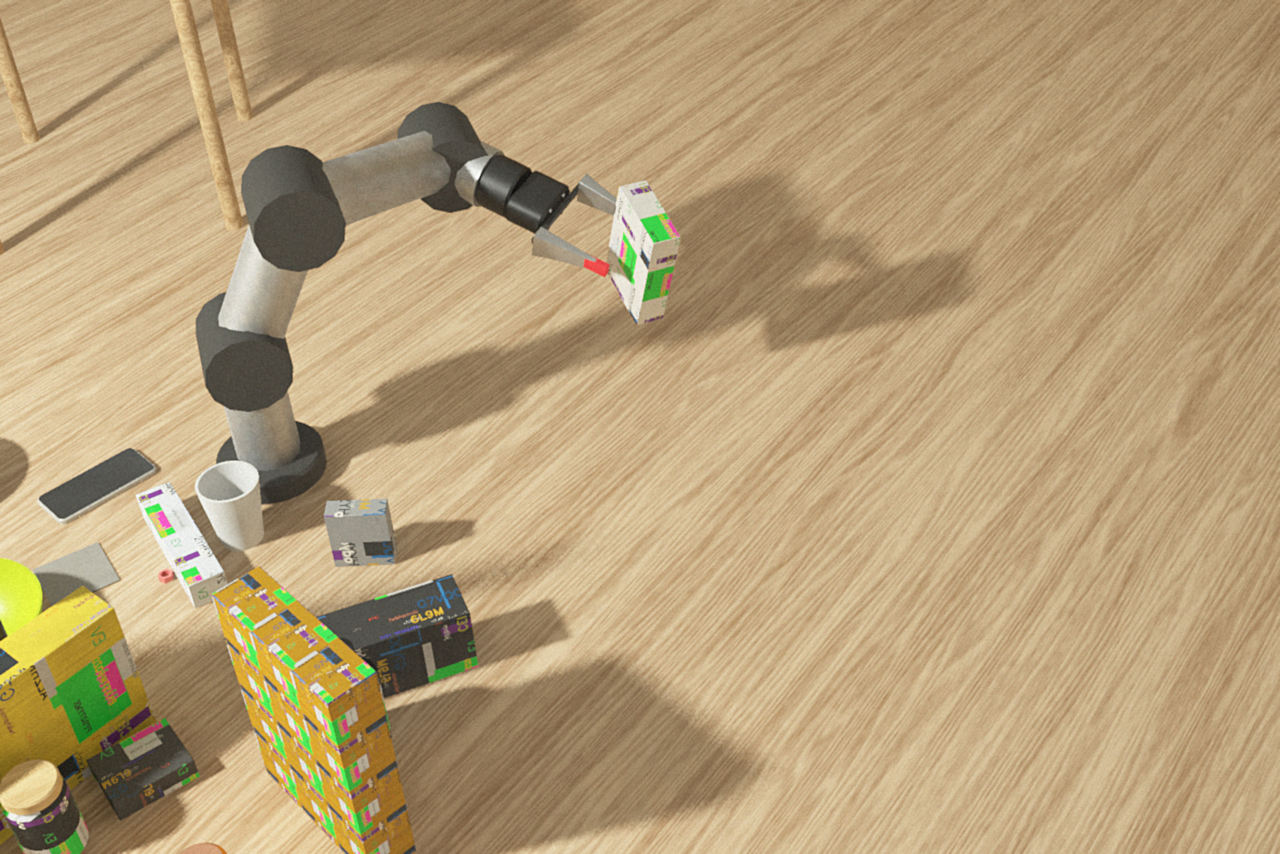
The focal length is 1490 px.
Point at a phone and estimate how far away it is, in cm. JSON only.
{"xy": [96, 485], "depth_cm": 193.8}
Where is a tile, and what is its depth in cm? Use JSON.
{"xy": [76, 573], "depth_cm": 182.2}
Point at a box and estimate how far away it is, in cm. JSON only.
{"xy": [642, 252], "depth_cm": 186.9}
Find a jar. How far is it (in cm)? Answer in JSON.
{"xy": [42, 810], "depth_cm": 144.7}
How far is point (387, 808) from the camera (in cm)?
143.1
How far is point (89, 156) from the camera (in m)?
2.638
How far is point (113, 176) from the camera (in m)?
2.579
